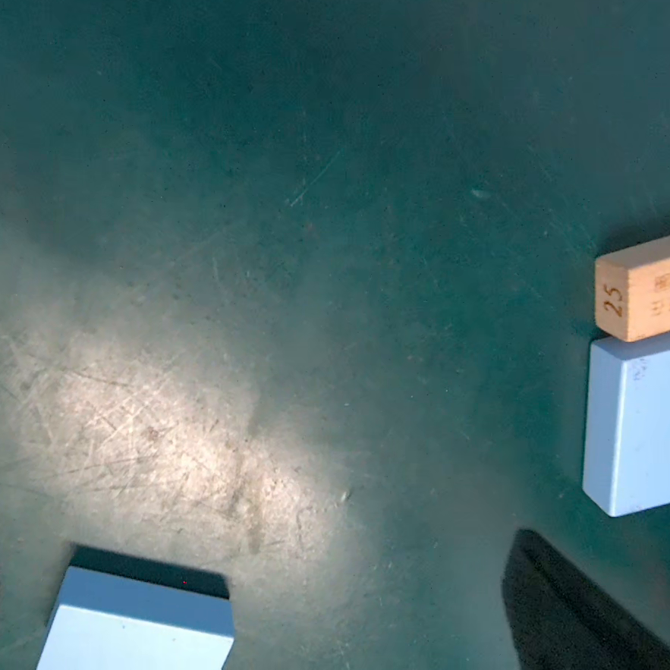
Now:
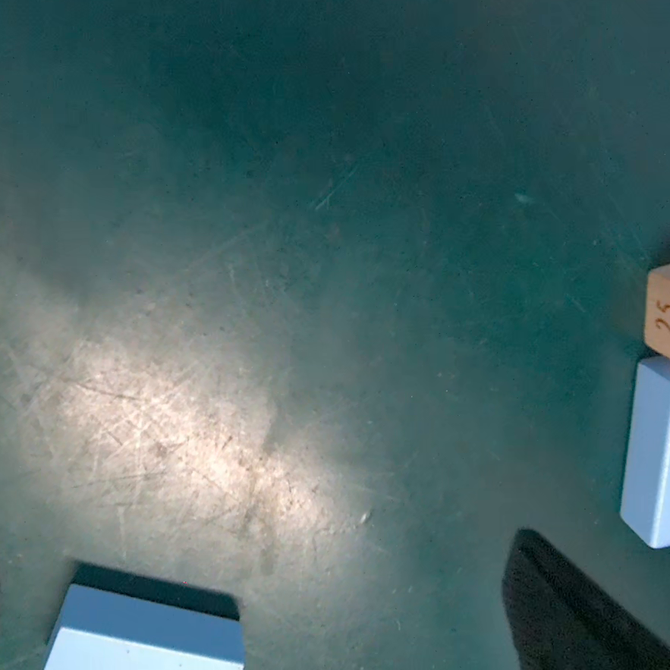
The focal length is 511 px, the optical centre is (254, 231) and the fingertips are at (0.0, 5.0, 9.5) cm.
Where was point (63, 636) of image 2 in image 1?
[62, 613]
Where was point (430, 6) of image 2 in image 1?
[388, 21]
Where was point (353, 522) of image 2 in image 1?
[334, 500]
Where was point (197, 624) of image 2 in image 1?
[189, 603]
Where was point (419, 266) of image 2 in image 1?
[387, 257]
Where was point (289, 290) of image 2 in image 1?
[268, 281]
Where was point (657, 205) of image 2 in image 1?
[599, 198]
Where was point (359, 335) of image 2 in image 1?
[334, 322]
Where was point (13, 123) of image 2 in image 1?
[13, 130]
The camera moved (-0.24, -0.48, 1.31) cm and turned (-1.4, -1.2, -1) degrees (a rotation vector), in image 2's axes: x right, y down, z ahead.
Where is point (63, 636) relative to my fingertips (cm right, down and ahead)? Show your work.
Same point in image 1: (62, 613)
Lens distortion: small
With the camera's turn undone = (62, 613) rotated by (1.4, 1.2, 1) degrees = (71, 588)
Shift in y = 588 - 636 = -48 px
Pixels from centre = 588 - 231 = 357 px
Depth = (focal length * move down - pixels from centre * move ahead) / shift = (511 * (-0.48) - 357 * 1.31) / (-48) = (-245.28 - 467.67) / (-48) = -712.95 / (-48) = 14.9 cm
Right of the camera ~ -5.6 cm
Down from the camera ~ 11.1 cm
Offset = (right, down, depth) - fingertips = (-5.6, 11.1, 14.9) - (0.0, 5.0, 9.5) = (-5.6, 6.1, 5.4) cm
Between the fingers? no
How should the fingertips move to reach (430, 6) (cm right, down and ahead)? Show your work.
Same point in image 1: (388, 21)
Lens distortion: small
With the camera's turn undone = (388, 21) rotated by (1.4, 1.2, 1) degrees = (405, 7)
Shift in x = 405 - 430 = -25 px
Pixels from centre = 405 - 254 = 151 px
Depth = (focal length * move right - pixels from centre * move ahead) / shift = (511 * (-0.24) - 151 * 1.31) / (-25) = (-122.64 - 197.81) / (-25) = -320.45 / (-25) = 12.8 cm
Right of the camera ~ 4.4 cm
Down from the camera ~ -5.3 cm
Offset = (right, down, depth) - fingertips = (4.4, -5.3, 12.8) - (0.0, 5.0, 9.5) = (4.4, -10.3, 3.3) cm
Between the fingers? no
